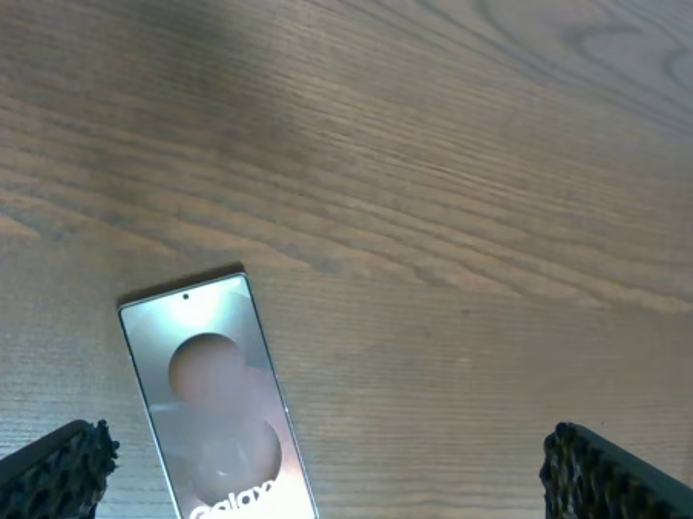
The gripper's remaining advance to be level with the phone located at (200, 357) is 167 mm.
The left/right displacement of the phone located at (200, 357) relative to the tool tip is 74 mm left.
